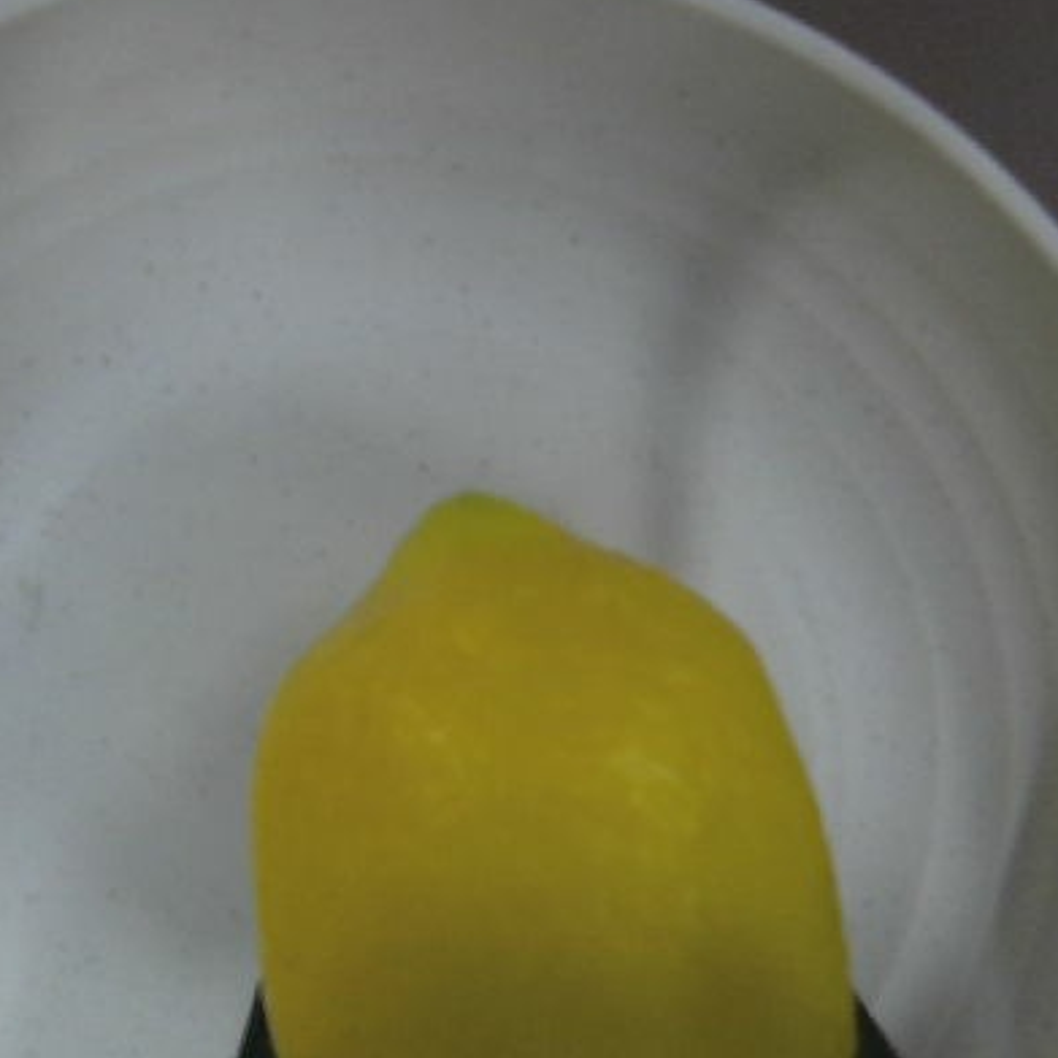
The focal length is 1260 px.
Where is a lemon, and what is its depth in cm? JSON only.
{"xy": [556, 964], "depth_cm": 11.1}
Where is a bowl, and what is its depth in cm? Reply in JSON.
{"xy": [58, 369], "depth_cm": 15.4}
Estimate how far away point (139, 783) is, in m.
0.165
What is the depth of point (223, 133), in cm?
14.4
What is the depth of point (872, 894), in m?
0.167
